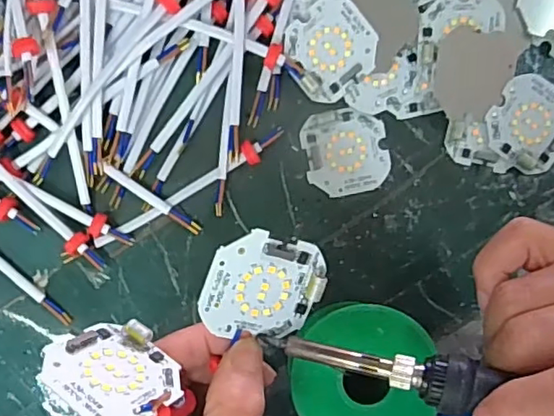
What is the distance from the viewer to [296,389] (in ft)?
0.834

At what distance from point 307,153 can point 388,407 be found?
149 millimetres

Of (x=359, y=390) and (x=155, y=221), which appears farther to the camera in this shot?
(x=155, y=221)

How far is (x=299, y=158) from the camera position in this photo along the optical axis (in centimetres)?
33.3

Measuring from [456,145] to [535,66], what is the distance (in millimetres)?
60

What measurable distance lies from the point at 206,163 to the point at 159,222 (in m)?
0.042

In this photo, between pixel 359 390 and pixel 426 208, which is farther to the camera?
pixel 426 208

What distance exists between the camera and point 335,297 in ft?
1.074

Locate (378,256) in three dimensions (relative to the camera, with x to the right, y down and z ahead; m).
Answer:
(0.057, 0.030, 0.331)

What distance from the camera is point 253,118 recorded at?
1.102 ft

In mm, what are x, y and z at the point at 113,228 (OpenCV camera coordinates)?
(-92, 13, 324)

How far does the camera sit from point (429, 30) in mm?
332

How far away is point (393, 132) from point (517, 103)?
68 millimetres

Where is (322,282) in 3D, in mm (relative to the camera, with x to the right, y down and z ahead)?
(18, 31, 230)

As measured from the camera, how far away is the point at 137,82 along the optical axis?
0.322m

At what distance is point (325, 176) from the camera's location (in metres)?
0.333

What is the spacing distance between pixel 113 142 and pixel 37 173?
0.046 metres

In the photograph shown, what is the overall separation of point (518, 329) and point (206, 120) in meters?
0.199

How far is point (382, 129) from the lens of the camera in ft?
1.101

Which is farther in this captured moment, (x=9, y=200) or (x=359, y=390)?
(x=9, y=200)

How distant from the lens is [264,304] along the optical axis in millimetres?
232
